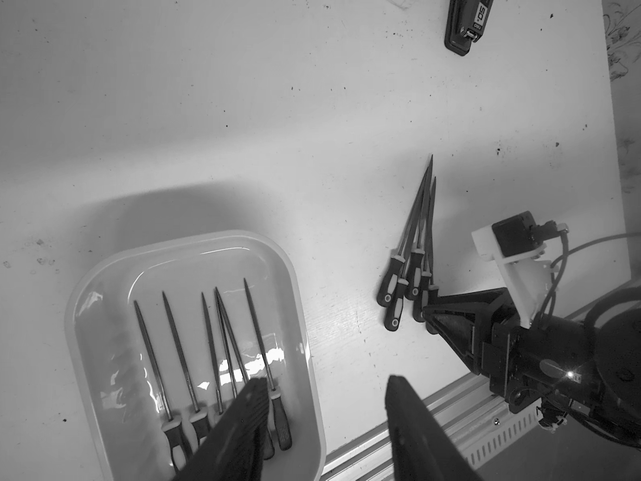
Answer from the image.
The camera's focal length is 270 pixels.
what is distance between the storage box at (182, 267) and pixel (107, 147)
12.0 cm
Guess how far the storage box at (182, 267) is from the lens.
27.1 cm
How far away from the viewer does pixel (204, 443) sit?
6.8 cm
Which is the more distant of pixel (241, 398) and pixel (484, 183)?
pixel (484, 183)
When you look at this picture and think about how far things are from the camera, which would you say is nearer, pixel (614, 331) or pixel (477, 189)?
pixel (614, 331)
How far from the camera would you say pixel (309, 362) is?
24.9 cm
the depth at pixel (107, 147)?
25.0 cm
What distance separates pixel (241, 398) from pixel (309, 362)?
17.7 cm
